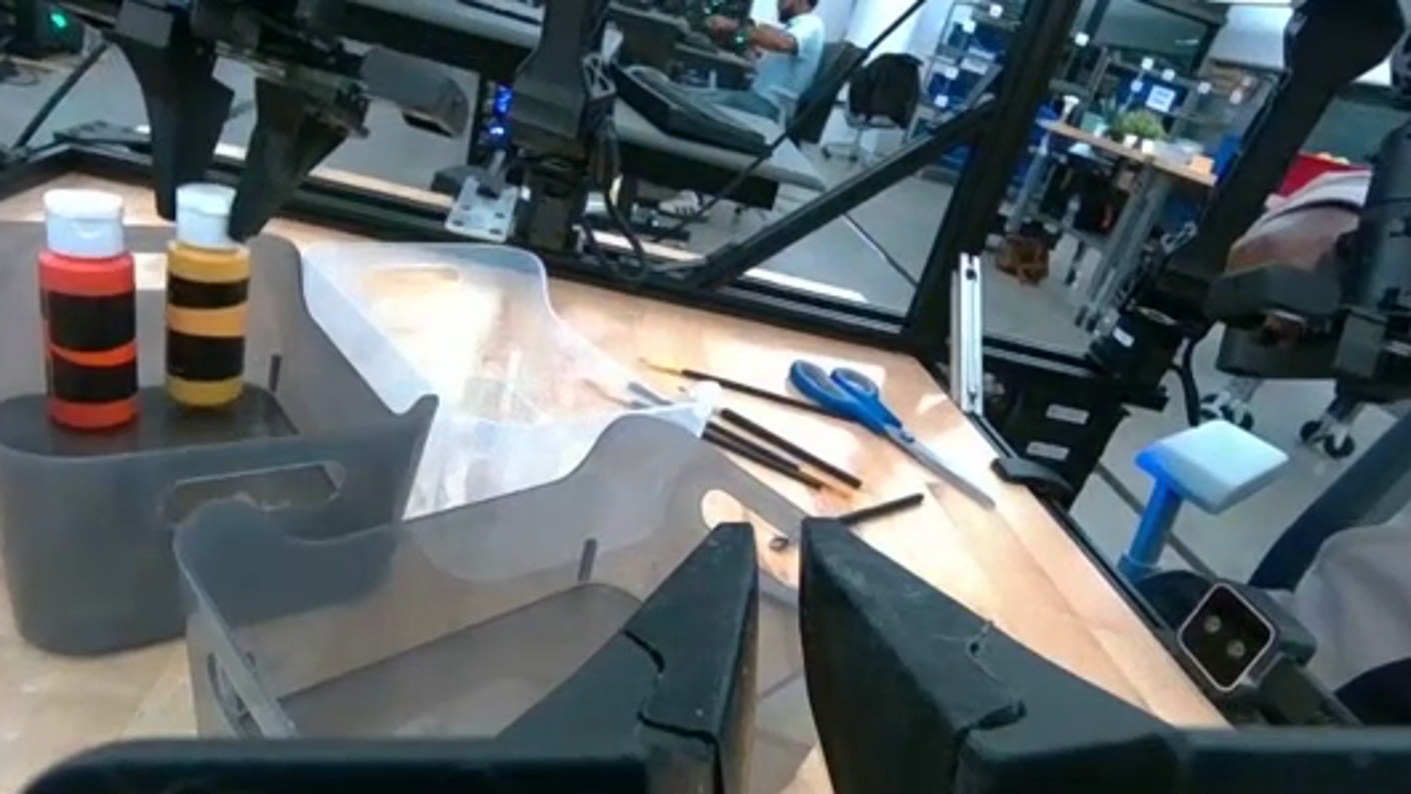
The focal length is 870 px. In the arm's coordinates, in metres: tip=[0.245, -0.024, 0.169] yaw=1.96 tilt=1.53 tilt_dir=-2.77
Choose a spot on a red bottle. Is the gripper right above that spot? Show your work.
Red bottle: pixel (91, 326)
Where the gripper would land: below the image
Error right in the image ≈ -0.248 m
Error up in the image ≈ 0.260 m
Image right, in the arm's axes = (cos(yaw), sin(yaw)) = (cos(1.96), sin(1.96)) = (-0.379, 0.925)
Image up, in the arm's axes = (-sin(yaw), cos(yaw)) = (-0.925, -0.379)
Move = error right × image right + error up × image up = -0.248 × (-0.379, 0.925) + 0.260 × (-0.925, -0.379) = (-0.147, -0.328) m
Target = tip + move = (0.245, -0.024) + (-0.147, -0.328) = (0.098, -0.352) m
Distance to move = √((-0.147)² + (-0.328)²) = 0.359 m
Lined up (within 0.02 m)? 0.359 ≥ 0.02, so no
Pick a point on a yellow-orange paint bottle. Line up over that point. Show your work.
Yellow-orange paint bottle: pixel (206, 326)
Where the gripper would land: below the image
Error right in the image ≈ -0.217 m
Error up in the image ≈ 0.295 m
Image right, in the arm's axes = (cos(yaw), sin(yaw)) = (cos(1.96), sin(1.96)) = (-0.379, 0.925)
Image up, in the arm's axes = (-sin(yaw), cos(yaw)) = (-0.925, -0.379)
Move = error right × image right + error up × image up = -0.217 × (-0.379, 0.925) + 0.295 × (-0.925, -0.379) = (-0.191, -0.313) m
Target = tip + move = (0.245, -0.024) + (-0.191, -0.313) = (0.054, -0.337) m
Distance to move = √((-0.191)² + (-0.313)²) = 0.367 m
Lined up already (within 0.02 m)? 0.367 ≥ 0.02, so no
